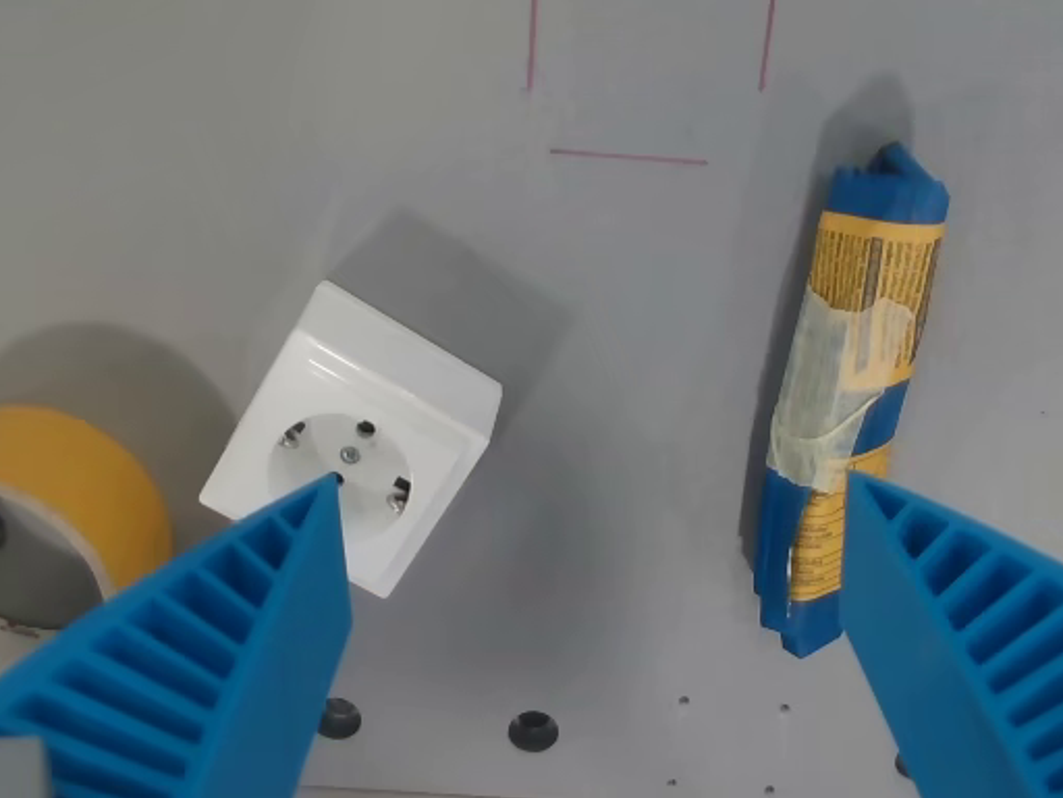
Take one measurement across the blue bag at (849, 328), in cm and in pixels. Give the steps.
Actual size ≈ 15.1 cm
Edges: (773, 631), (897, 141)
Apparent size = √((897 − 773)² + (631 − 141)²) = 505 px
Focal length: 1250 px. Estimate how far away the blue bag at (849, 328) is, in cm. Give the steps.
Distance from the camera = focal length × actual size ÷ apparent size = 1250 × 15.1 ÷ 505 = 37.4 cm
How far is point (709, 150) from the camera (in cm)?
36.2
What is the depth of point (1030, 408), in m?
0.40
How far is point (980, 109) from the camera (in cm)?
35.7
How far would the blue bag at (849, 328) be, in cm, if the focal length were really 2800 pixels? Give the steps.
Distance from the camera = focal length × actual size ÷ apparent size = 2800 × 15.1 ÷ 505 = 83.7 cm
